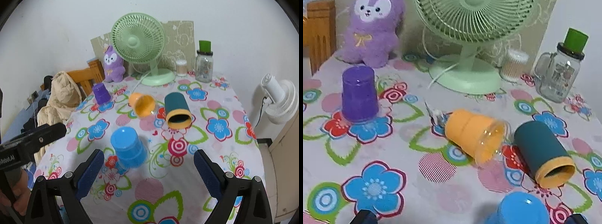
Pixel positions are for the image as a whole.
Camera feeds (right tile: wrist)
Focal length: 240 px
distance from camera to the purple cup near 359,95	34.2 cm.
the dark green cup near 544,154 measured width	6.5 cm.
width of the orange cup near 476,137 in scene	6.1 cm.
